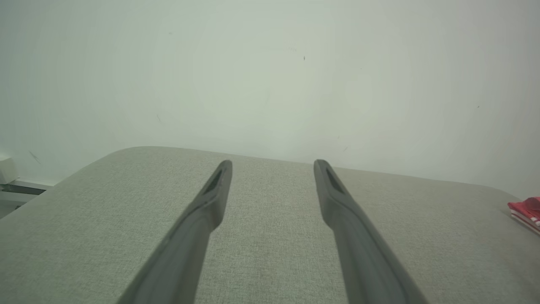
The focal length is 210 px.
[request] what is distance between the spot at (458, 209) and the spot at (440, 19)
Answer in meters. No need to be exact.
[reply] 0.48m.
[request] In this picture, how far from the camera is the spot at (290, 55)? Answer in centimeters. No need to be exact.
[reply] 53cm.
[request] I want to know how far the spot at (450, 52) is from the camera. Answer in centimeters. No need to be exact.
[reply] 52cm.
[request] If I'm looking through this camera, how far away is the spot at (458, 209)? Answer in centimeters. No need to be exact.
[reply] 37cm.
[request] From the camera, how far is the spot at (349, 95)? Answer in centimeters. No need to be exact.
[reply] 58cm.
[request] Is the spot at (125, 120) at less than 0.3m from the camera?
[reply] Nope.
